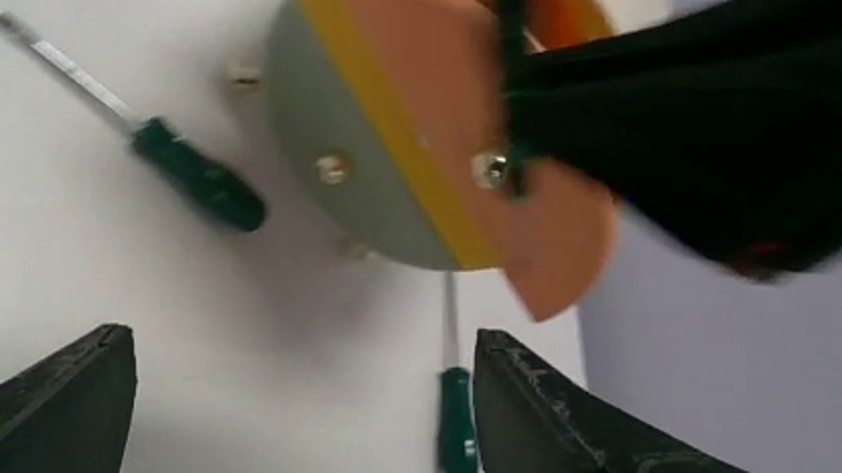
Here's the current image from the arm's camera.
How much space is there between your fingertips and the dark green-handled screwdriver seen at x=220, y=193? around 36.0 cm
